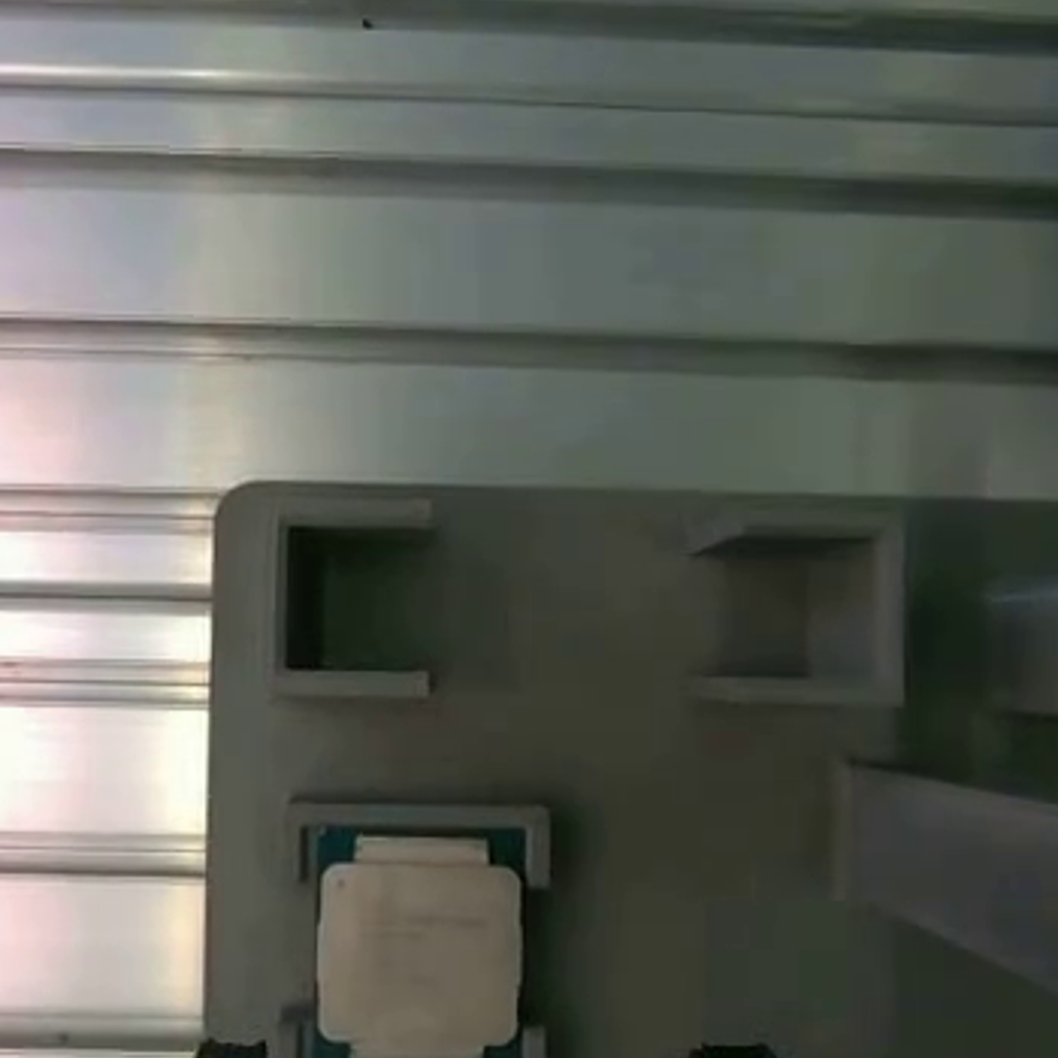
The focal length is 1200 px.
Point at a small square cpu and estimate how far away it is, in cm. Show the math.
Location: (421, 884)
Edges: (315, 946), (521, 946)
Size in pixels = 521 - 315 = 206 px
Physical size ≈ 4.4 cm
Distance = focal length · physical size / size in pixels = 1200 · 4.4 / 206 = 25.6 cm
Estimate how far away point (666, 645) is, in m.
0.27
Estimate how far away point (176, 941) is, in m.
0.27
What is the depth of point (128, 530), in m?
0.27
